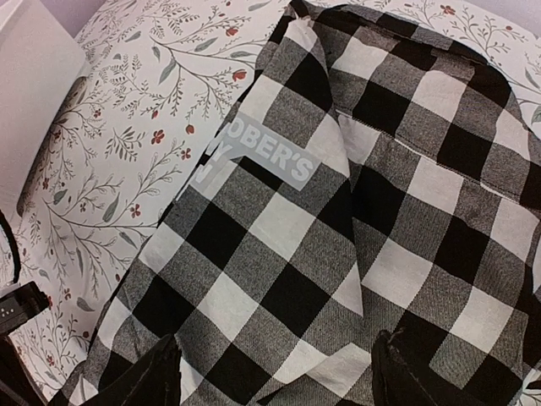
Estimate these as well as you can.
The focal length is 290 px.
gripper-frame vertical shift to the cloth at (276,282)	4 centimeters down
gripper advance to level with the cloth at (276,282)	8 centimeters
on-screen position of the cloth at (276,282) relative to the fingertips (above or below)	above
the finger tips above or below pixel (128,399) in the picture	above
